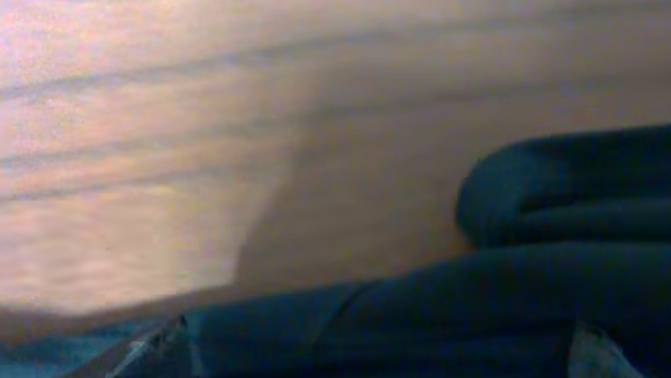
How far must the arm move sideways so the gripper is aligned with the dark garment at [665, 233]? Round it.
right: 6 cm
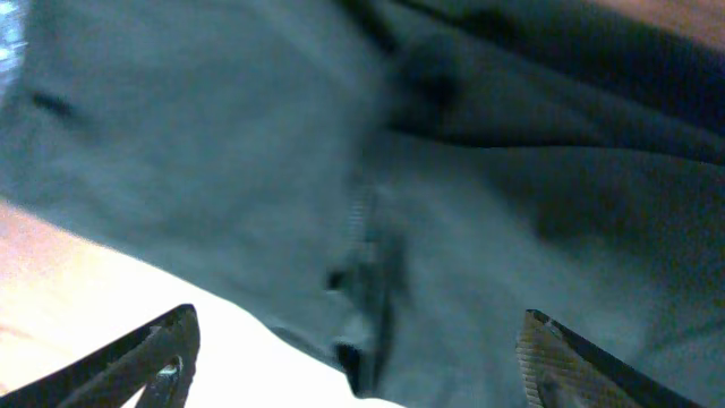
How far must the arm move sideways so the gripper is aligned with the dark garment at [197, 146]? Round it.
left: 8 cm
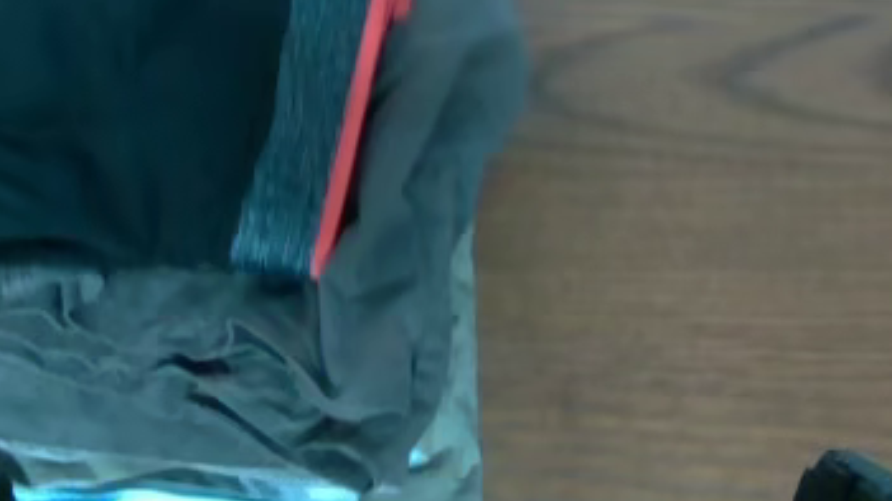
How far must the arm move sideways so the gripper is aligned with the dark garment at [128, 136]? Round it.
left: 13 cm
